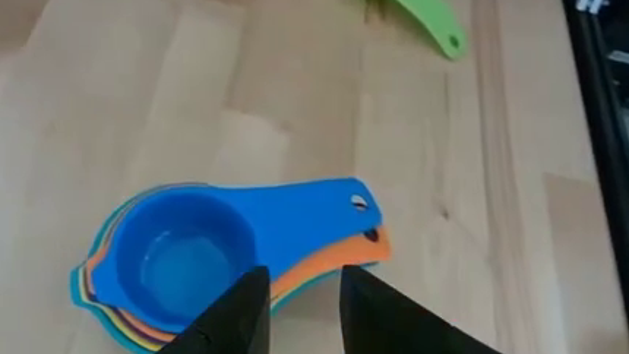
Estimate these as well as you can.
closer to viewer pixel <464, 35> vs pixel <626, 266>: pixel <626, 266>
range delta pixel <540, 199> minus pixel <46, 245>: 0.11 meters
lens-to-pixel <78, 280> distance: 0.19 meters
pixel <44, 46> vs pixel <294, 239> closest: pixel <294, 239>
